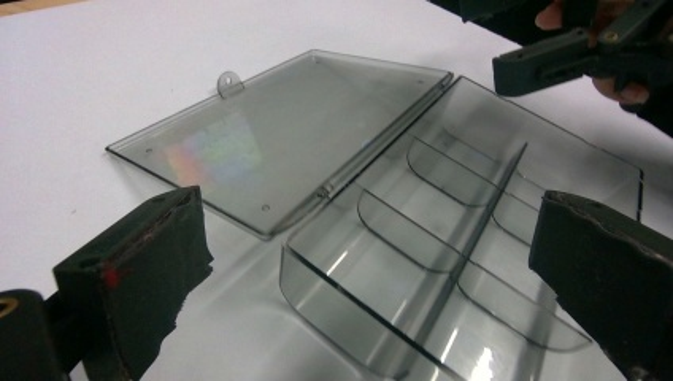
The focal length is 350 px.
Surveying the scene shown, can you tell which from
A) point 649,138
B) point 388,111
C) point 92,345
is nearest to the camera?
point 92,345

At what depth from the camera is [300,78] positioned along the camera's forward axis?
0.28 meters

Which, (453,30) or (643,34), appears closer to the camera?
(643,34)

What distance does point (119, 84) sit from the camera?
0.23 meters

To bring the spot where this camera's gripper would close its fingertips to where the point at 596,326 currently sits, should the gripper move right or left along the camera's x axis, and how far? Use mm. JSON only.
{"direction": "right", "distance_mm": 46}

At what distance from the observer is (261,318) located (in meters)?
0.15

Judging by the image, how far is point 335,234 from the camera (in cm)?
18.3

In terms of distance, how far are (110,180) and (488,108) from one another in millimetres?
233

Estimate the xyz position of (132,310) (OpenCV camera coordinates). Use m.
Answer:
(-0.037, 0.022, 0.062)

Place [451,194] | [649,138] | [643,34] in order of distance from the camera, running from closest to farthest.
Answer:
1. [643,34]
2. [451,194]
3. [649,138]

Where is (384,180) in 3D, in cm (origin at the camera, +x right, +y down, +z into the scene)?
(3.0, -0.7, 21.4)

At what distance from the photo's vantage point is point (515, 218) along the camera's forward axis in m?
0.22

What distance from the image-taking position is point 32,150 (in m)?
0.18

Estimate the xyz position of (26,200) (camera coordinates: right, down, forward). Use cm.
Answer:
(-14.9, 0.5, 16.4)

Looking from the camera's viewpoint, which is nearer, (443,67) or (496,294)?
(496,294)

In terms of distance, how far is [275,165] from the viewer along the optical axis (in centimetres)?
20.9

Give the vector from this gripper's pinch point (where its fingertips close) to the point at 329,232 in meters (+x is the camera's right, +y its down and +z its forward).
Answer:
(-0.013, 0.015, 0.069)

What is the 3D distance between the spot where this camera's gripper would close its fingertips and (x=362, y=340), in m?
0.05

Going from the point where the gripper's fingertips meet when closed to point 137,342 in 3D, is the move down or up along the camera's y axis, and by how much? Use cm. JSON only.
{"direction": "down", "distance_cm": 2.0}

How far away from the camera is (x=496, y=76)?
175mm

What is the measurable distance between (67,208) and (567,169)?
289mm

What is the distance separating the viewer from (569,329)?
174mm

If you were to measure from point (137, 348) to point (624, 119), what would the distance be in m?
0.44

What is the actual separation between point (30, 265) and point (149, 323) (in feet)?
0.40

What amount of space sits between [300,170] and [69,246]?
4.70 inches

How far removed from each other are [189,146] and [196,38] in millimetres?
130

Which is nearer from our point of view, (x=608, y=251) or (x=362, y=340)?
(x=608, y=251)
